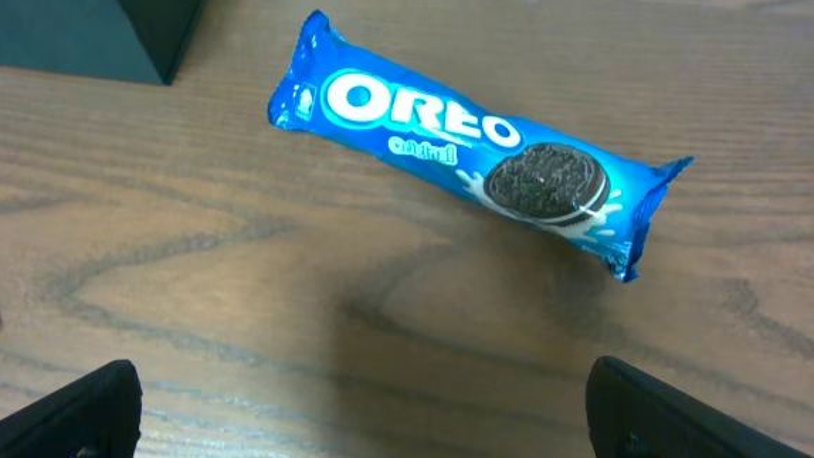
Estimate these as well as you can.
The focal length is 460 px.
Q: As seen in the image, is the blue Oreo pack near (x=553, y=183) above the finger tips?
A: yes
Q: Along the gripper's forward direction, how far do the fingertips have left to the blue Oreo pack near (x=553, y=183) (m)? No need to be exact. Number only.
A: 0.11
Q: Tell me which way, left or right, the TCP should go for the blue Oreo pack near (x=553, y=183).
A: right
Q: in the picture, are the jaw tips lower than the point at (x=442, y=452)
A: no
